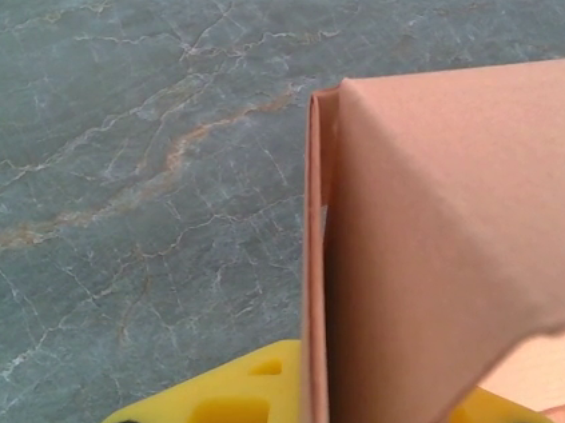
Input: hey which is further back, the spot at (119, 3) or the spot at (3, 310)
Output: the spot at (119, 3)
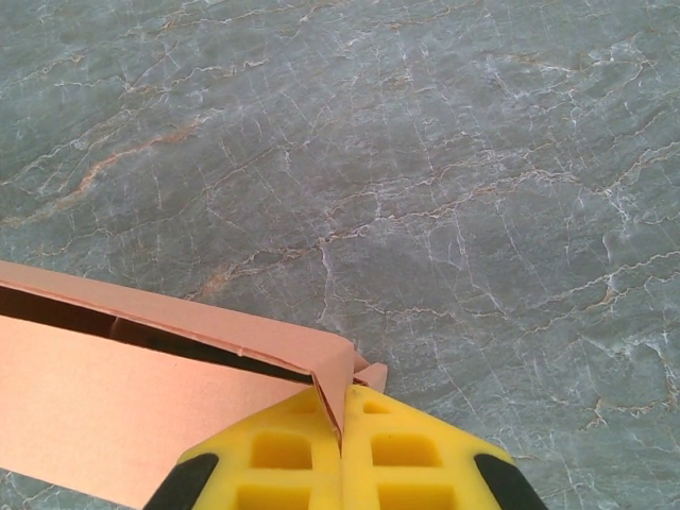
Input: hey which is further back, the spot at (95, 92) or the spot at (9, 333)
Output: the spot at (95, 92)
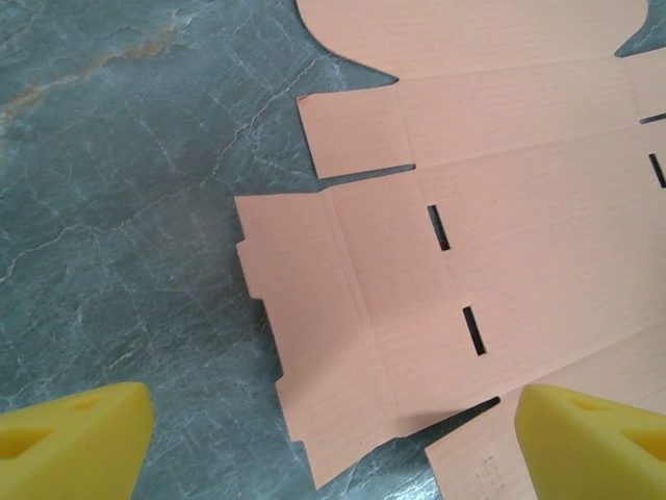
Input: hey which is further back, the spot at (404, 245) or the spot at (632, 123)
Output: the spot at (632, 123)
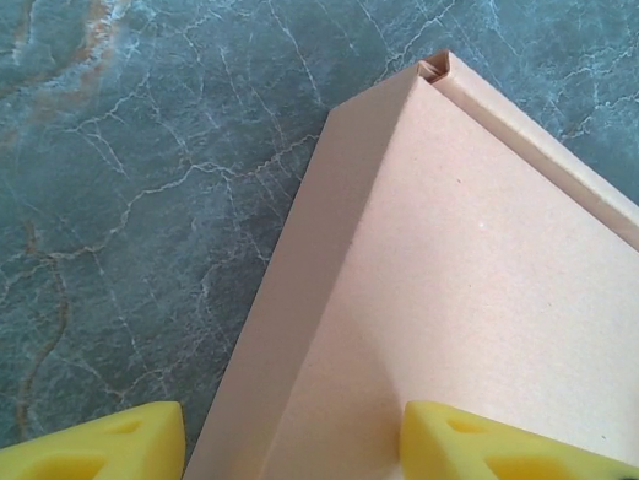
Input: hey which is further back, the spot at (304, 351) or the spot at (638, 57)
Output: the spot at (638, 57)
